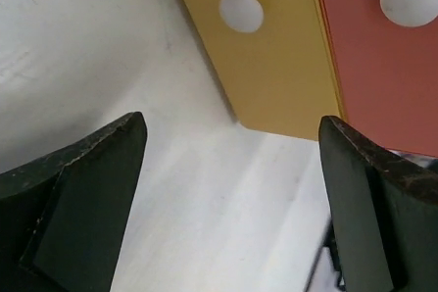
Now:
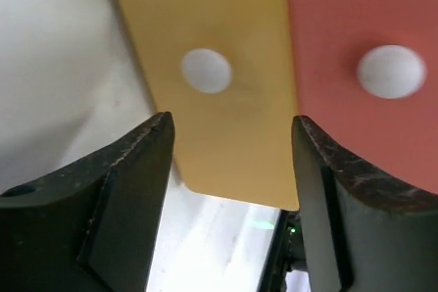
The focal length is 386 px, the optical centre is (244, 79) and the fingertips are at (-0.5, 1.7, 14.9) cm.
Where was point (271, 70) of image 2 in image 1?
[299, 6]
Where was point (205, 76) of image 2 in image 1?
[240, 18]
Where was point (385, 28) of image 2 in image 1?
out of view
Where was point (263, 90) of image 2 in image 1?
[295, 26]
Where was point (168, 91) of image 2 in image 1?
[212, 32]
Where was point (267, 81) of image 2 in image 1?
[297, 18]
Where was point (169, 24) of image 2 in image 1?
out of view
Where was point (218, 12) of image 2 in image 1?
out of view
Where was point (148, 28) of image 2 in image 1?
out of view
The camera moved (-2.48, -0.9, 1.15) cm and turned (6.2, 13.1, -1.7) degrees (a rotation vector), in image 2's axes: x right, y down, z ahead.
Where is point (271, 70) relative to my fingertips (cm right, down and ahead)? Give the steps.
In image 1: (299, 6)
Lens distortion: small
With the camera's turn undone = (299, 6) rotated by (-6.2, -13.1, 1.7) degrees = (212, 49)
Parallax in x = 212 - 271 = -59 px
Pixels from centre = 212 - 244 = -32 px
Depth = (focal length · move right - pixels from centre · move ahead) / parallax = (386 · (-2.48) - (-32) · 1.15) / (-59) = (-957.28 - (-36.8)) / (-59) = -920.48 / (-59) = 15.6 cm
Right of the camera = (x - centre x) · depth / focal length = (271 - 244) · 15.6 / 386 = 1.1 cm
Down from the camera = (y - centre y) · depth / focal length = (70 - 79) · 15.6 / 386 = -0.4 cm
Offset = (right, down, depth) - fingertips = (1.1, -0.4, 15.6) - (-0.5, 1.7, 14.9) = (1.6, -2.1, 0.7) cm
Would the fingertips close on that exact spot? no
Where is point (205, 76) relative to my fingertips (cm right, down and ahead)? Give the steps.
In image 1: (240, 18)
Lens distortion: small
With the camera's turn undone = (240, 18) rotated by (-6.2, -13.1, 1.7) degrees = (152, 58)
Parallax in x = 152 - 205 = -53 px
Pixels from centre = 152 - 244 = -92 px
Depth = (focal length · move right - pixels from centre · move ahead) / parallax = (386 · (-2.48) - (-92) · 1.15) / (-53) = (-957.28 - (-105.8)) / (-53) = -851.48 / (-53) = 16.1 cm
Right of the camera = (x - centre x) · depth / focal length = (205 - 244) · 16.1 / 386 = -1.6 cm
Down from the camera = (y - centre y) · depth / focal length = (76 - 79) · 16.1 / 386 = -0.1 cm
Offset = (right, down, depth) - fingertips = (-1.6, -0.1, 16.1) - (-0.5, 1.7, 14.9) = (-1.1, -1.8, 1.2) cm
Would the fingertips close on that exact spot? no
